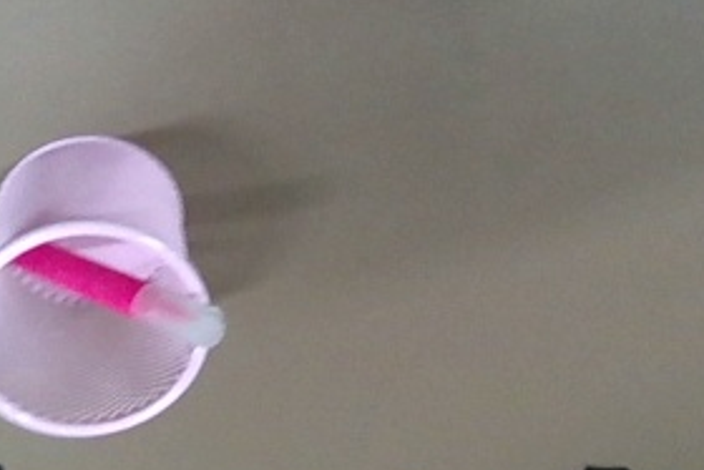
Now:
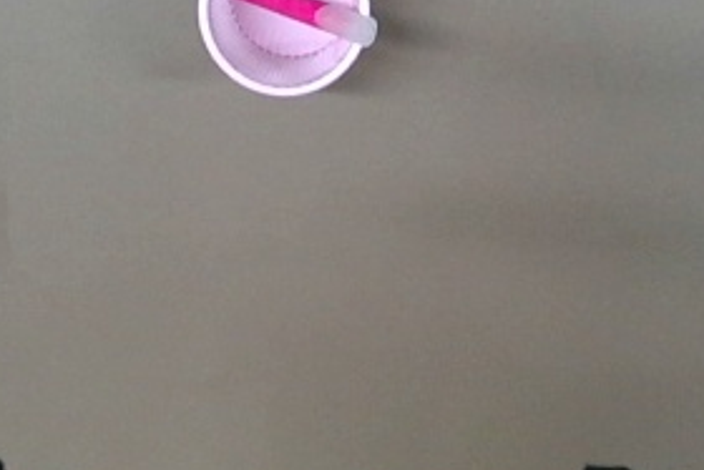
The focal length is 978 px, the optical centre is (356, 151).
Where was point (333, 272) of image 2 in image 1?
out of view
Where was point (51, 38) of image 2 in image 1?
out of view
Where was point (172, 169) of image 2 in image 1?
[38, 468]
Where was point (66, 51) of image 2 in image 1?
out of view
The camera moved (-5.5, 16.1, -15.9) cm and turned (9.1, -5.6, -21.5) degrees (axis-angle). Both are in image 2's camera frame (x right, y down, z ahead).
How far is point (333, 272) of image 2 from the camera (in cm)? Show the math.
Same point in image 1: out of view, so can't triangulate
Depth ≈ 65.6 cm
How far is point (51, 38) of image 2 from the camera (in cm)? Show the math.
Same point in image 1: out of view, so can't triangulate
Depth ≈ 61.2 cm
